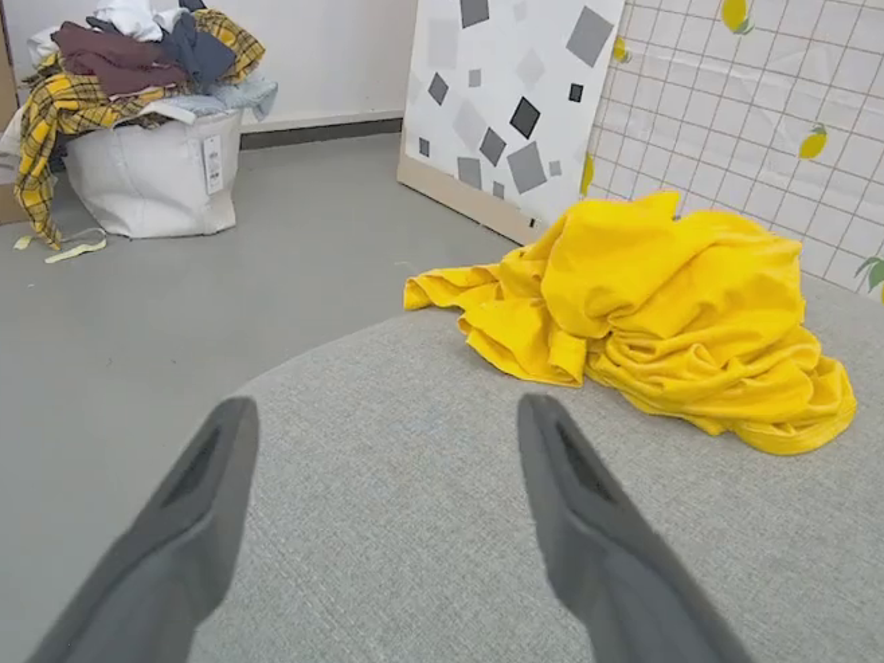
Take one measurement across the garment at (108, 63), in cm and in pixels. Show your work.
Actual span ~ 20.8 cm
Endpoints: (61, 50), (181, 83)
Span in the image = sqrt((181 - 61)**2 + (83 - 50)**2) = 124 px
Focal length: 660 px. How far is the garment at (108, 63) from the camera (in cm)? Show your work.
Distance from the camera = focal length * actual span / span in the image = 660 * 20.8 / 124 = 110.7 cm
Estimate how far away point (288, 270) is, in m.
1.282
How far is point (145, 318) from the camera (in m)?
1.108
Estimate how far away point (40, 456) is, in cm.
82.7
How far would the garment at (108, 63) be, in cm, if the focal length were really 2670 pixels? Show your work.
Distance from the camera = focal length * actual span / span in the image = 2670 * 20.8 / 124 = 447.9 cm
